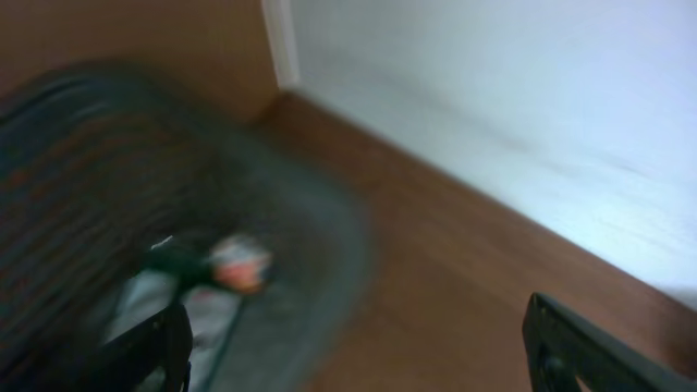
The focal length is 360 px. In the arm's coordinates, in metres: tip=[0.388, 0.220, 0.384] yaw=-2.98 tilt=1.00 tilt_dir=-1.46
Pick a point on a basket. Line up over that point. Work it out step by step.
Basket: at (130, 218)
Where the gripper would land: (324, 389)
Gap right in the image ≈ -0.227 m
Gap up in the image ≈ 0.162 m
Image right, in the arm's axes = (cos(yaw), sin(yaw)) = (cos(-2.98), sin(-2.98)) = (-0.987, -0.161)
Image up, in the arm's axes = (-sin(yaw), cos(yaw)) = (0.161, -0.987)
Move = gap right × image right + gap up × image up = -0.227 × (-0.987, -0.161) + 0.162 × (0.161, -0.987) = (0.250, -0.123) m
Goal = tip + move = (0.388, 0.220) + (0.250, -0.123) = (0.638, 0.097) m
Distance to move = √(0.250² + (-0.123)²) = 0.279 m
Already lined up (within 0.02 m)? 0.279 ≥ 0.02, so no
